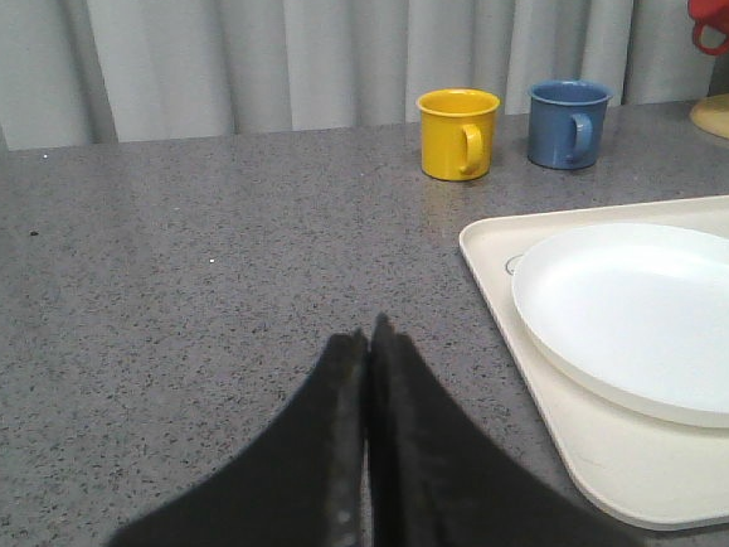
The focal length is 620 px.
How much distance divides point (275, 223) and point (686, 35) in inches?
21.98

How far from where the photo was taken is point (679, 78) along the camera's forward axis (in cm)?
75.6

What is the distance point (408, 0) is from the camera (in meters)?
0.680

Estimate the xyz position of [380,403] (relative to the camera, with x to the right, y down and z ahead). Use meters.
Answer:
(0.003, 0.021, 0.099)

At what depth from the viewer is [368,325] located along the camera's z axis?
40.3 cm

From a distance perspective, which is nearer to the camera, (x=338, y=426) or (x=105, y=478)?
(x=338, y=426)

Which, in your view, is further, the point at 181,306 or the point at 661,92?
the point at 661,92

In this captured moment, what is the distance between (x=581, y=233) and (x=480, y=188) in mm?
139

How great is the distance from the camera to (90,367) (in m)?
0.381

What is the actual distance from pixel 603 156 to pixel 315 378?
1.989ft

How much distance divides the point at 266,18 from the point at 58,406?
0.488 meters

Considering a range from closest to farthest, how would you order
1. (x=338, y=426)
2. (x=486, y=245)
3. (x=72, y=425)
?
(x=338, y=426) < (x=72, y=425) < (x=486, y=245)

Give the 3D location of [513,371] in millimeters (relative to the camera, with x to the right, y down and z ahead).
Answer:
(87, 57, 363)

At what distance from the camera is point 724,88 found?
774 mm

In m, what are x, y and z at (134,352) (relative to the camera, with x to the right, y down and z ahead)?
(-0.143, 0.048, 0.390)

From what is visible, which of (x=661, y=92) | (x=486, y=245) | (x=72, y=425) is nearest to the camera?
(x=72, y=425)

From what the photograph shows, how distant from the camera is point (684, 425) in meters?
0.320

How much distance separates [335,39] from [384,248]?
0.322 meters

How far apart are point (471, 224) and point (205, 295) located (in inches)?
8.21

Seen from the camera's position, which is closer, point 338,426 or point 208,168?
point 338,426

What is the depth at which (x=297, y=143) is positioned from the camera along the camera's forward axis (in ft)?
2.297

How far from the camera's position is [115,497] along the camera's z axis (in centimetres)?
30.1

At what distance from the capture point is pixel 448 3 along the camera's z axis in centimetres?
68.6
